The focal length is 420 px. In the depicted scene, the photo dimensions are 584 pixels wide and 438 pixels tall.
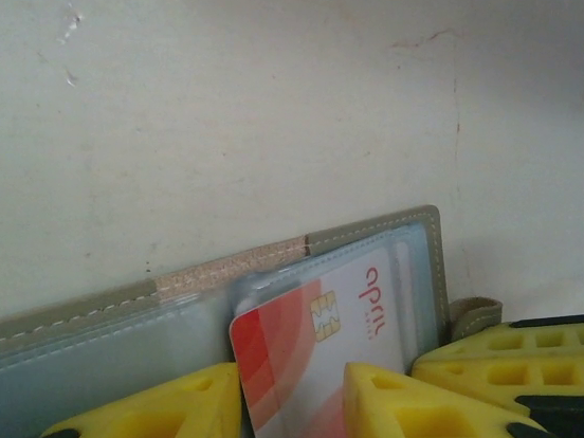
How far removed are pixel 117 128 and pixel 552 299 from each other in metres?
0.225

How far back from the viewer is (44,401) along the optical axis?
0.242 feet

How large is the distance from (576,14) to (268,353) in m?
0.245

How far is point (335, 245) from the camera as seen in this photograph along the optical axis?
0.117 m

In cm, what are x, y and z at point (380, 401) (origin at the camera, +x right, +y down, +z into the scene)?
(1.5, 3.2, 7.1)

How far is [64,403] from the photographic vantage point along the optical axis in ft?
0.247

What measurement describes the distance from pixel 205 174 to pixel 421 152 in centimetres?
8.2

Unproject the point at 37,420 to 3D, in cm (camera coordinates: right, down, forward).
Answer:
(-4.6, 3.7, 7.3)

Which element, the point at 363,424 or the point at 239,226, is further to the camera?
the point at 239,226

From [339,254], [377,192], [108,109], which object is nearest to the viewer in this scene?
[108,109]

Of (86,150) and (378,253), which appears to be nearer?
(86,150)

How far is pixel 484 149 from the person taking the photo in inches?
6.72

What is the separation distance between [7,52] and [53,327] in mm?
50

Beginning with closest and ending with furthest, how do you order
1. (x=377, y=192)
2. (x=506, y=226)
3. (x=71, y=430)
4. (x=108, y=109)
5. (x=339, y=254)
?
(x=71, y=430), (x=108, y=109), (x=339, y=254), (x=377, y=192), (x=506, y=226)

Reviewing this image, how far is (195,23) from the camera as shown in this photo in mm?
94

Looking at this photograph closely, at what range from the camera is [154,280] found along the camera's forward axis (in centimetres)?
8.7

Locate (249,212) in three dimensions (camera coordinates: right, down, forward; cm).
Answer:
(-1.1, -0.2, 10.4)

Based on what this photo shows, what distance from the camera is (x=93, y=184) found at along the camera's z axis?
82mm

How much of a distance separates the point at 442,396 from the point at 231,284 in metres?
0.048

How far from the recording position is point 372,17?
129mm

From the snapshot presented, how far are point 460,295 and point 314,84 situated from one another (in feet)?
0.333

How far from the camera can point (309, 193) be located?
0.379ft

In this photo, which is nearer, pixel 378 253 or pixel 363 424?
pixel 363 424
